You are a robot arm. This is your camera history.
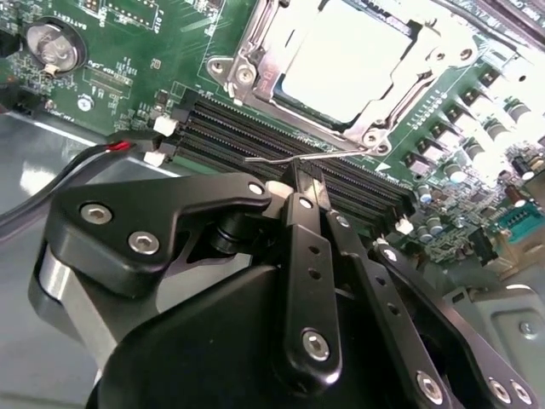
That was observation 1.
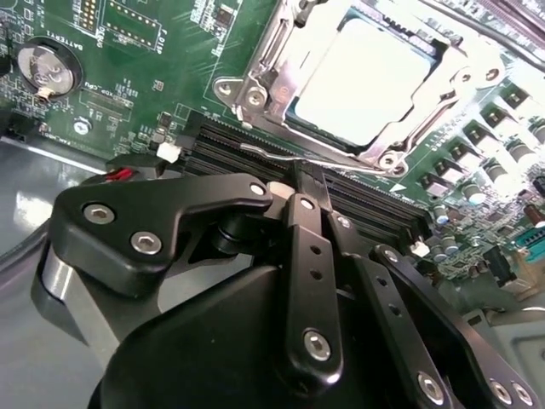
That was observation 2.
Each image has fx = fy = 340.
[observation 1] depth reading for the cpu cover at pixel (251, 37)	0.135 m
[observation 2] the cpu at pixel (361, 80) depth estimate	0.128 m
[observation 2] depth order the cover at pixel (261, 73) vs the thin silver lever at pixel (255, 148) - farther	The thin silver lever
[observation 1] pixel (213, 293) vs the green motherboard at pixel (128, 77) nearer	Pixel (213, 293)
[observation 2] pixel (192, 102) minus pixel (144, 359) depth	0.089 m
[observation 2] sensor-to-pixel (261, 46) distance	0.123 m
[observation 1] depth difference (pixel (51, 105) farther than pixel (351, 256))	0.063 m
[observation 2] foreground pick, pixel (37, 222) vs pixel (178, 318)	Pixel (178, 318)
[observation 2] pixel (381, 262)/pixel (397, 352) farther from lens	Pixel (381, 262)
